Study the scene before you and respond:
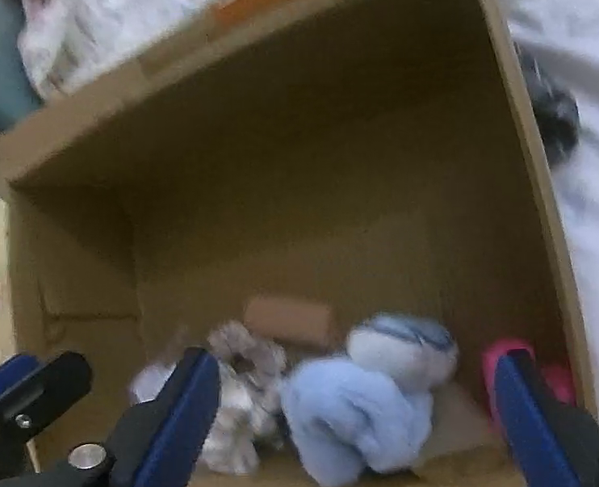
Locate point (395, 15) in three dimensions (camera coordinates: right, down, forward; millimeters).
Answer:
(34, -85, 170)

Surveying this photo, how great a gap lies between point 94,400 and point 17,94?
50.3 centimetres

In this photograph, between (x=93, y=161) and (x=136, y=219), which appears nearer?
(x=93, y=161)

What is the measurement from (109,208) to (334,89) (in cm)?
19.6

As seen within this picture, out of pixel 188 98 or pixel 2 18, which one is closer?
pixel 188 98

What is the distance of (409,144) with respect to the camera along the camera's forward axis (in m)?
0.250

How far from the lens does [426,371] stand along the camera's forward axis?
7.62 inches

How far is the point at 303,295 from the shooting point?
274 millimetres

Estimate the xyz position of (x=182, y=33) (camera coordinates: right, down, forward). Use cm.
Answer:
(-10.0, -17.1, 37.7)

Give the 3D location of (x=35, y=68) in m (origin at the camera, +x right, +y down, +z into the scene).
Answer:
(-0.375, -0.237, 0.594)

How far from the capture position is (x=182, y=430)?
0.095 metres

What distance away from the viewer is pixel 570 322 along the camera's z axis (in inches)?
4.70

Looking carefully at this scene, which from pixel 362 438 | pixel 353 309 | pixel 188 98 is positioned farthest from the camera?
pixel 353 309

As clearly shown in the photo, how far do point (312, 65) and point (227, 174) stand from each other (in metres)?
0.124

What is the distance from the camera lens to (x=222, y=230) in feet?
1.015

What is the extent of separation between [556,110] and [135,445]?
0.246m

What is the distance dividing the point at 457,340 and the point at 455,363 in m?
0.011

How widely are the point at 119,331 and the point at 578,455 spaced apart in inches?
12.13

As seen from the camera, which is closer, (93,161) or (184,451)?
(184,451)

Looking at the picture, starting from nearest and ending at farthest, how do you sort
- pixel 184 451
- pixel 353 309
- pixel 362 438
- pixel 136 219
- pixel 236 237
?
pixel 184 451 < pixel 362 438 < pixel 353 309 < pixel 236 237 < pixel 136 219

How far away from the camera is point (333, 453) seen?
0.187 meters

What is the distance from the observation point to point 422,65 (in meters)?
0.210

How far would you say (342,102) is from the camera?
9.48 inches
